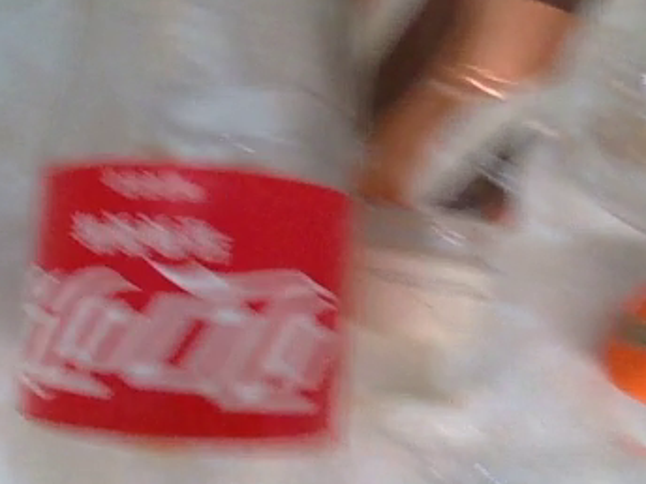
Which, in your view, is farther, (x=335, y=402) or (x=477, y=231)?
(x=477, y=231)

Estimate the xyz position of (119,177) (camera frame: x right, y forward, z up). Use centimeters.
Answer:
(-3.4, 11.9, 1.1)

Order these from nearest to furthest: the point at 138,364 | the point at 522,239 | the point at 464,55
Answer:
the point at 138,364 → the point at 464,55 → the point at 522,239

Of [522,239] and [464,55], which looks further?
[522,239]

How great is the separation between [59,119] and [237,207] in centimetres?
7.4

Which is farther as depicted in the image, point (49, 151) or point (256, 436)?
point (49, 151)

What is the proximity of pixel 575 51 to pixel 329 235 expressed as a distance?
0.118m

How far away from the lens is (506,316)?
201mm

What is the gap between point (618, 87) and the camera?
21.7cm

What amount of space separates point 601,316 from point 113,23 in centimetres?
14.9

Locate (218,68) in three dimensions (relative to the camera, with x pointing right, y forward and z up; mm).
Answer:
(-26, 183, 43)

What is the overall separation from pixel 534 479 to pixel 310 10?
0.135 metres

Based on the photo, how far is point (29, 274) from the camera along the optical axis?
0.543 feet

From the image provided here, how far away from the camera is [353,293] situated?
0.164 m

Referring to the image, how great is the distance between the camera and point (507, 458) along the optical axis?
0.198 metres

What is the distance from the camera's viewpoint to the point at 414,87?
0.159m

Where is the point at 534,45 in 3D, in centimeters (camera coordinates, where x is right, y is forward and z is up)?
(4.2, 15.8, 4.0)

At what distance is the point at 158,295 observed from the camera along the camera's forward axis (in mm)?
115

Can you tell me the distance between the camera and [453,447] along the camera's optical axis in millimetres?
193

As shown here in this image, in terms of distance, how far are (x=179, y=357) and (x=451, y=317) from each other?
0.070 metres

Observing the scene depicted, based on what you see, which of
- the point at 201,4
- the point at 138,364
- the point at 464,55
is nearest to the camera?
the point at 138,364

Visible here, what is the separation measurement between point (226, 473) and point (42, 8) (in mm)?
120

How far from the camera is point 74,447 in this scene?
165mm
